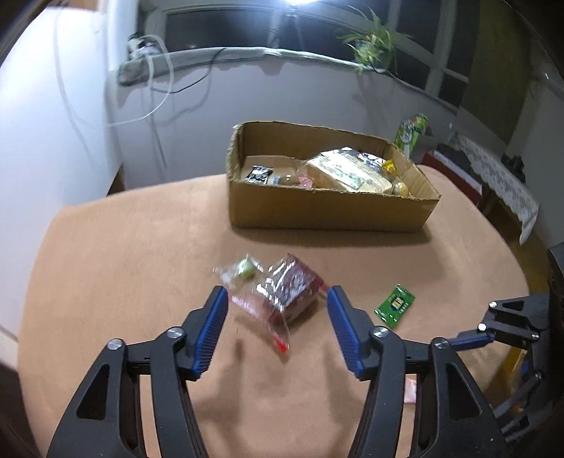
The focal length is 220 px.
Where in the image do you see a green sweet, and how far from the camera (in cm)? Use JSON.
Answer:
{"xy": [241, 273], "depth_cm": 18.8}

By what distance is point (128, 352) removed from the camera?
0.204ft

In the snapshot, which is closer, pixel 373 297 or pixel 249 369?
pixel 249 369

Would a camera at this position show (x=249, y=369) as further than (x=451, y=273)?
No

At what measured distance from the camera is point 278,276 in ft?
0.526

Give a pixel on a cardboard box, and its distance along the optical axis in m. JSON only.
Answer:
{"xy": [328, 208], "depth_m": 0.209}

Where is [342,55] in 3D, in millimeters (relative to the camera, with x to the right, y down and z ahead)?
(229, -638, 549)

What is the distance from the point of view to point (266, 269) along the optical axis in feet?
0.658

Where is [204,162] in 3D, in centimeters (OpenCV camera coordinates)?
(-24.7, -24.2, 67.4)

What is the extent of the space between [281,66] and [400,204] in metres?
0.575

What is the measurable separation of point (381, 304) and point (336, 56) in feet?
2.576

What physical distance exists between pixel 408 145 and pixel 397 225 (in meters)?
0.787

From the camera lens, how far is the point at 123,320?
0.143 metres

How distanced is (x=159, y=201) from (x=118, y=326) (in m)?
0.164

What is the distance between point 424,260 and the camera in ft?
0.750

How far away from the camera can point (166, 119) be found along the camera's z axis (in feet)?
1.720

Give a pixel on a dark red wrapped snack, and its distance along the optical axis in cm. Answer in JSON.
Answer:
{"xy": [289, 292], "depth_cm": 15.2}

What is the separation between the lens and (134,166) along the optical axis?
23.03 inches

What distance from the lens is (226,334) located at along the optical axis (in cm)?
15.4

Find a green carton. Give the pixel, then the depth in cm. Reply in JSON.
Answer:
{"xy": [411, 132], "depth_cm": 74.1}
